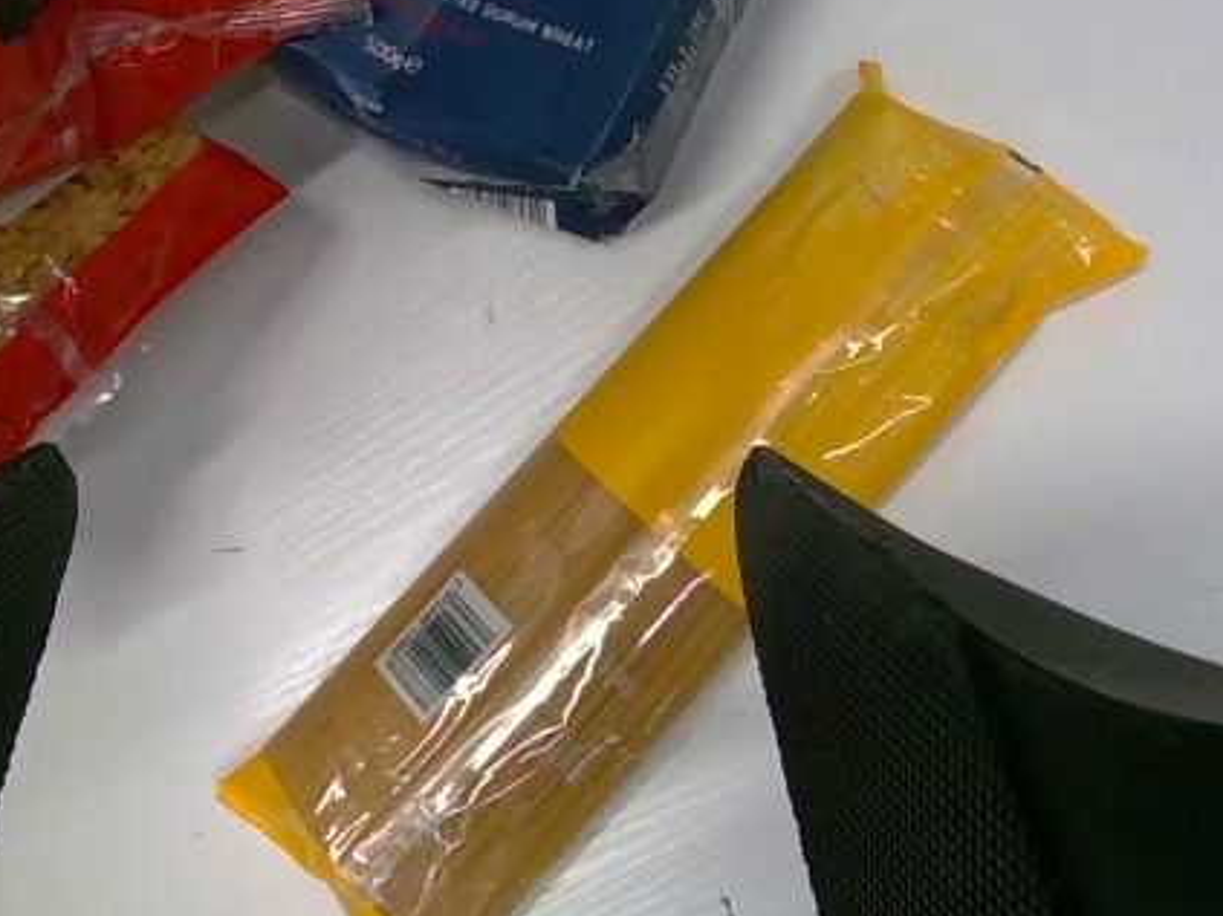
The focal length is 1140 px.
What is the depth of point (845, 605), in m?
0.10
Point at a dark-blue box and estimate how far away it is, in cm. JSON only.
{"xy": [536, 56], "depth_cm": 30.9}
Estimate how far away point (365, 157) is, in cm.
39.2
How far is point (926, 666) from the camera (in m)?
0.09
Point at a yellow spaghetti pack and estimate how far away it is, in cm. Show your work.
Position in the image: (446, 770)
Edges: (324, 879), (1013, 154)
Size in the image = sqrt((1013 - 324)^2 + (879 - 154)^2) = 1000 px
Physical size: about 28.1 cm
Depth = focal length * physical size / size in the image = 1140 * 28.1 / 1000 = 32.0 cm
